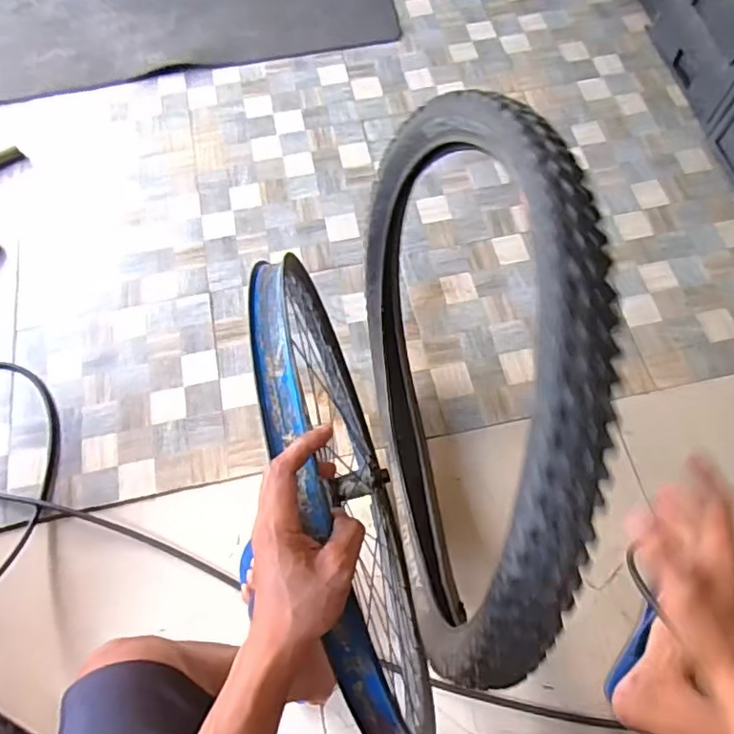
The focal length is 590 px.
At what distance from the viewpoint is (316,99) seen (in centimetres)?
139.5

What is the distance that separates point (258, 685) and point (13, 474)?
0.860m

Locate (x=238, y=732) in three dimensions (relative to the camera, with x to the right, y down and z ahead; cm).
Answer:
(-8.1, 23.2, 37.6)

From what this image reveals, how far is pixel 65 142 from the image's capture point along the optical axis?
136.5 cm

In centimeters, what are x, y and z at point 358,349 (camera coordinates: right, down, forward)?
(-1.6, -3.4, 114.4)

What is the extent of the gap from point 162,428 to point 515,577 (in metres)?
0.785

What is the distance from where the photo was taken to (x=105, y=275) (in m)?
1.255

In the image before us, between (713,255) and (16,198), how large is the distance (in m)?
1.463

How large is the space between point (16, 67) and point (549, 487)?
162.2cm

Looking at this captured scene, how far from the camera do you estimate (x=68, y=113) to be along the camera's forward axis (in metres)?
1.406

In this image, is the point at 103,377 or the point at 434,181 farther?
the point at 434,181

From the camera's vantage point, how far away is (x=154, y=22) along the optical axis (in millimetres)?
1451

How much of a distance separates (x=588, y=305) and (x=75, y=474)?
94.2 cm

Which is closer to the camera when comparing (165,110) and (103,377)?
(103,377)

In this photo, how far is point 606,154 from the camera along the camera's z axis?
129.5cm

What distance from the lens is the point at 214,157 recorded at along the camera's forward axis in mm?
1333

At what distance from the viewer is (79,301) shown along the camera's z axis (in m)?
1.215

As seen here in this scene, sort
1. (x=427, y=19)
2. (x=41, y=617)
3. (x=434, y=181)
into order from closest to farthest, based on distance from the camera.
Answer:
1. (x=41, y=617)
2. (x=434, y=181)
3. (x=427, y=19)

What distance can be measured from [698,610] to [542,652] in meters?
0.159

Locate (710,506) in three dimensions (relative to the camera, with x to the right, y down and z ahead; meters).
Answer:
(0.266, 0.108, 0.459)

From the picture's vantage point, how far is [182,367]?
1.126 metres

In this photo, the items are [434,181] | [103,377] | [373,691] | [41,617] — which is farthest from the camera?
[434,181]

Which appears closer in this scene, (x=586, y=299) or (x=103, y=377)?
(x=586, y=299)
